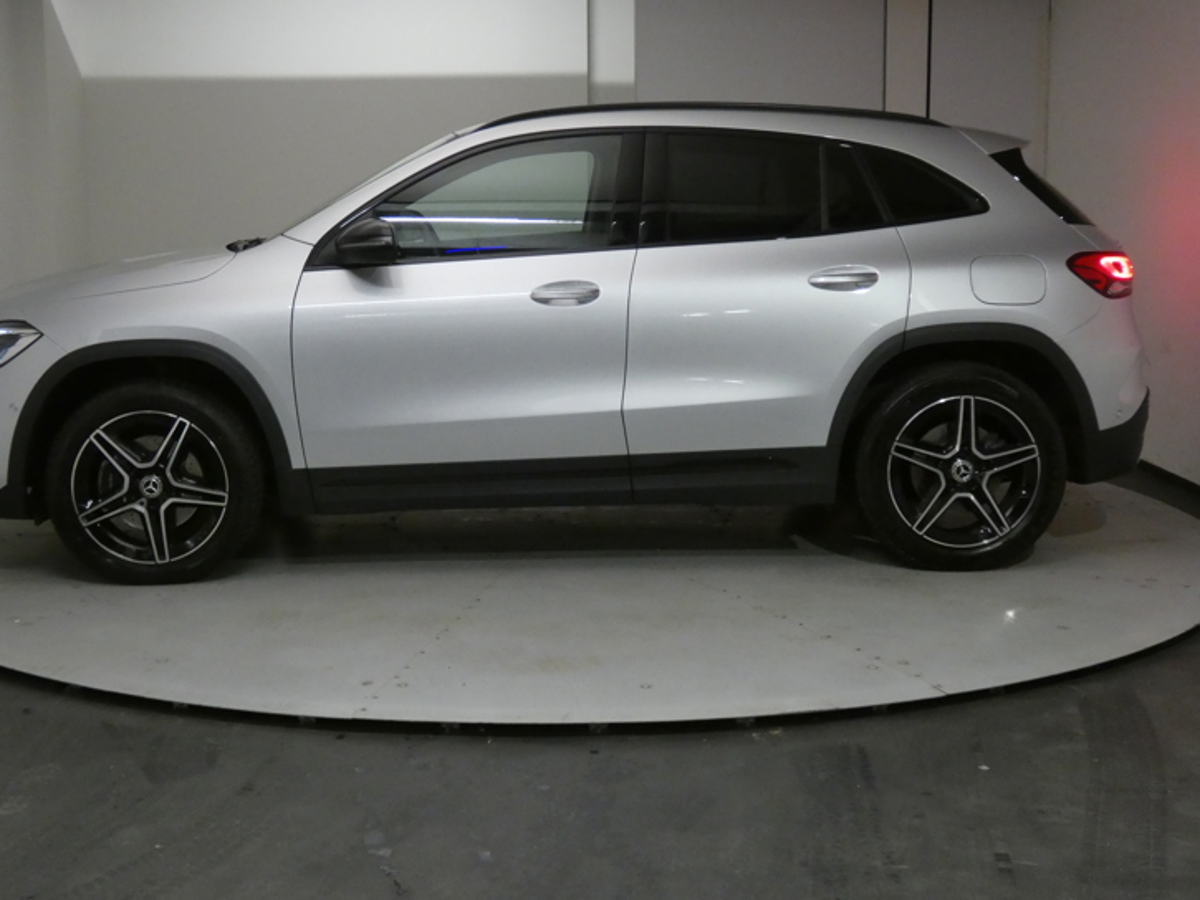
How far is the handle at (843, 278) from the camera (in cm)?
547.0
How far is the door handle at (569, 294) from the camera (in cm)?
544.3
